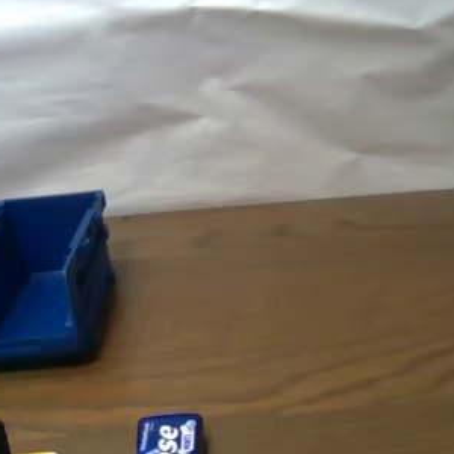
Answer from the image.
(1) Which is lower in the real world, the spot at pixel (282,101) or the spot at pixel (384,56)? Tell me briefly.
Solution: The spot at pixel (282,101) is lower.
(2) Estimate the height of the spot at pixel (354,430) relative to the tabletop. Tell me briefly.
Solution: It's 0.0 cm up.
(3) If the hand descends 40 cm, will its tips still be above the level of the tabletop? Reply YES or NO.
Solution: NO.
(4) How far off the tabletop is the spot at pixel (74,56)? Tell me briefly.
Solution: It's 18.9 cm up.
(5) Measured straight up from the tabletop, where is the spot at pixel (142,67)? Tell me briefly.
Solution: It's 17.3 cm up.
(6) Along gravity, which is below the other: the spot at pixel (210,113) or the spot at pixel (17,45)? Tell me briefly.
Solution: It's the spot at pixel (210,113).
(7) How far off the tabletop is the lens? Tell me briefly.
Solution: The camera is at 24.5 cm.
